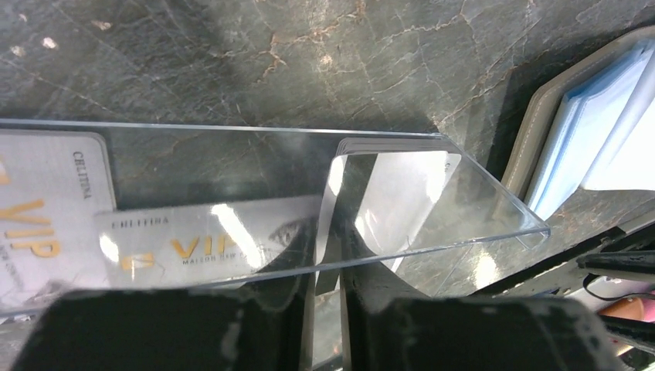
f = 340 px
- What's the horizontal offset of the white credit card at (183, 245) from the tool tip in this view (m)?
= 0.06 to the left
- How far does the camera sit from the white credit card at (183, 245) (m)? Number only.
= 0.13
